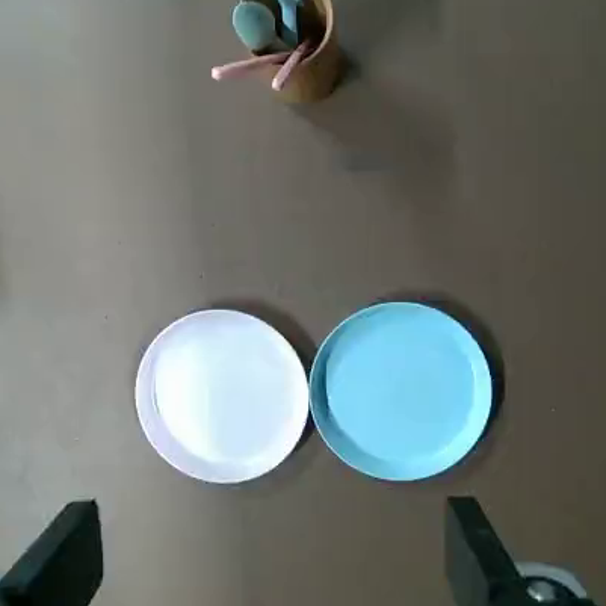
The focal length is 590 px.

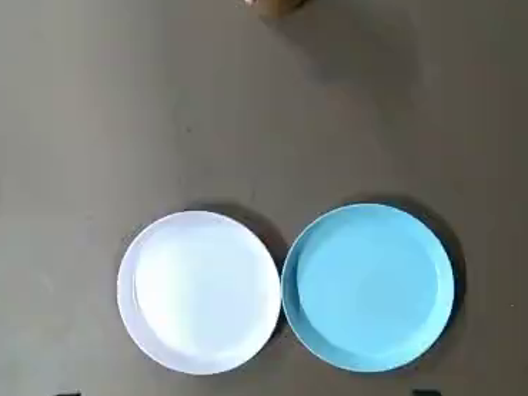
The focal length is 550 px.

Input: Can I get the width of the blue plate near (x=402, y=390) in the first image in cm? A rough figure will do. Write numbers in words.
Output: nineteen centimetres
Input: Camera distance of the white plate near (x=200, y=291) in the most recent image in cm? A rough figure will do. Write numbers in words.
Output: sixty-two centimetres
